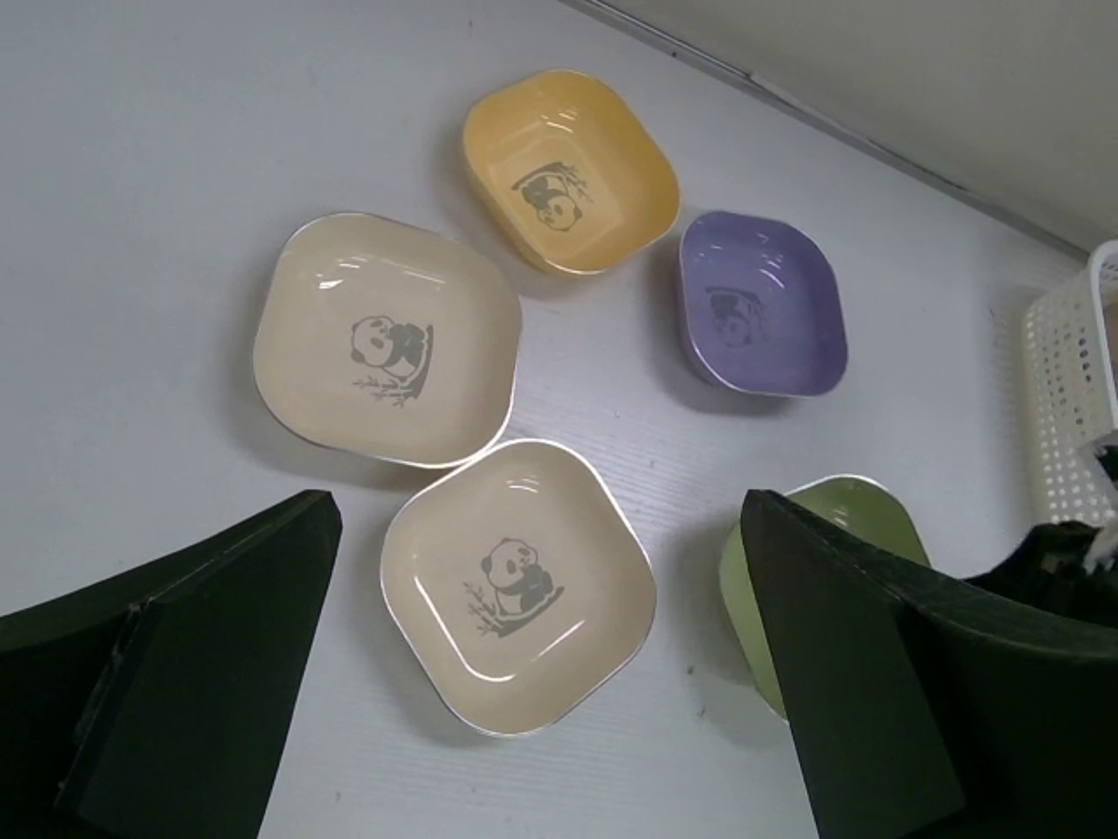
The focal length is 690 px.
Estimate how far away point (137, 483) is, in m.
0.34
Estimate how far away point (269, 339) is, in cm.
36.9
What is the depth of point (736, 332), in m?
0.52
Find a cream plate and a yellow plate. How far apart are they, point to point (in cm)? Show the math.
Cream plate: at (517, 584), depth: about 40.4 cm
Yellow plate: at (572, 175), depth: about 49.8 cm
Difference in the image plane: about 27.9 cm
Depth difference = 49.8 - 40.4 = 9.4 cm
Distance = sqrt(difference in the image plane^2 + depth difference^2) = sqrt(27.9^2 + 9.4^2) = 29.4 cm
